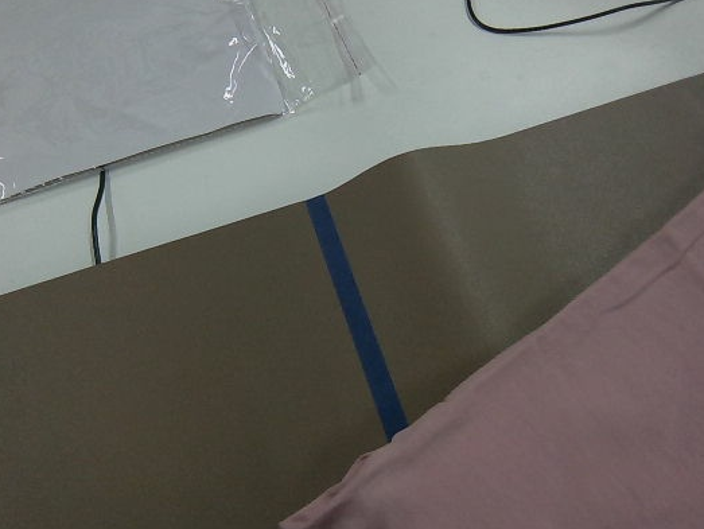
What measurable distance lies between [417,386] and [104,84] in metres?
0.402

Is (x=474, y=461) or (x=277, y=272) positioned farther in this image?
(x=277, y=272)

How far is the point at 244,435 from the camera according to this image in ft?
0.854

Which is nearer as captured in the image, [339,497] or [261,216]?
[339,497]

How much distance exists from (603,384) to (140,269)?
0.714 feet

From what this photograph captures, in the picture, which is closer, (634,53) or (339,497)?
(339,497)

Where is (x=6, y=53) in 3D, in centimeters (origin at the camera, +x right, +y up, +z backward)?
(-30.2, 18.5, -55.3)

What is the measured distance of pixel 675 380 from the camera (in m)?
0.253

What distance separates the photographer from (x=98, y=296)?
0.990 ft

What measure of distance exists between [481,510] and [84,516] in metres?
0.159

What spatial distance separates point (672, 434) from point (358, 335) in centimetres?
13.2

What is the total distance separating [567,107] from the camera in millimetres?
467

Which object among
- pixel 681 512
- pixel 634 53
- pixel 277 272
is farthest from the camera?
pixel 634 53

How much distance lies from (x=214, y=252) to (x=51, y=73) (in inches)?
13.08

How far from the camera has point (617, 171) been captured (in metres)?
0.306

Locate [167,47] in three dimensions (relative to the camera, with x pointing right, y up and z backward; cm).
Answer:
(-15.6, 18.3, -53.7)

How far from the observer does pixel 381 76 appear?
1.645ft

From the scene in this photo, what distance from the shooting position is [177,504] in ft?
0.817

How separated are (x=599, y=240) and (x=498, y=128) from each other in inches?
7.72

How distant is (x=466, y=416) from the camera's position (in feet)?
0.828

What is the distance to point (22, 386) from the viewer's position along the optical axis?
0.926 feet

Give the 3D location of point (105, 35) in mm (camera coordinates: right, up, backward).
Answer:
(-214, 199, -551)

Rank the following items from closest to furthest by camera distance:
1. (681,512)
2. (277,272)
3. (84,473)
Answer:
1. (681,512)
2. (84,473)
3. (277,272)
